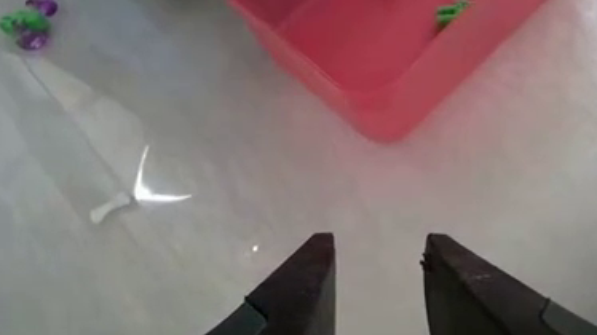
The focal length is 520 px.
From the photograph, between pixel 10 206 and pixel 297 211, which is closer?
pixel 297 211

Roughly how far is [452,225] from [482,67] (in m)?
0.091

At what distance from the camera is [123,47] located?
0.356 meters

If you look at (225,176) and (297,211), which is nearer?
(297,211)

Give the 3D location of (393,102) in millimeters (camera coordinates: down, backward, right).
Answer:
(-28, -227, 42)

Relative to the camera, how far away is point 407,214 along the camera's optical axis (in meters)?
0.255

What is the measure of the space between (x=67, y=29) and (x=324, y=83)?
0.757 feet

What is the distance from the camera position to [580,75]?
258 millimetres

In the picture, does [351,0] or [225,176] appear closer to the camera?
[225,176]

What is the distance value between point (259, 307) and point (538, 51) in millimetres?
252

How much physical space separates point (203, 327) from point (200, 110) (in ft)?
0.417

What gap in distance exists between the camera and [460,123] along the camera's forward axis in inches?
10.49

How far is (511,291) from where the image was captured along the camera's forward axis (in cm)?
7.6

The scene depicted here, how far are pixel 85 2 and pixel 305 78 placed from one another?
20.5 centimetres

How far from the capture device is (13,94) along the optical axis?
367mm

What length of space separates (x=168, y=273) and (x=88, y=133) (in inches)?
4.45

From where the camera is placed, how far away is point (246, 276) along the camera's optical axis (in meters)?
0.266

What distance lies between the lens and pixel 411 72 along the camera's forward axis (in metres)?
0.216

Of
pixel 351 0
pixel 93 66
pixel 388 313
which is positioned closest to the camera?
pixel 388 313

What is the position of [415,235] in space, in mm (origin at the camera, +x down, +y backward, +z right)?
(33, -250, 58)

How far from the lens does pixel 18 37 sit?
1.259 ft

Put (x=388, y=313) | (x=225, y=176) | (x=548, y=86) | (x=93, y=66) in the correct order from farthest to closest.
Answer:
(x=93, y=66), (x=225, y=176), (x=548, y=86), (x=388, y=313)

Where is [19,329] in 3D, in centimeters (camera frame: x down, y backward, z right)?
(8.8, -29.1, -14.9)
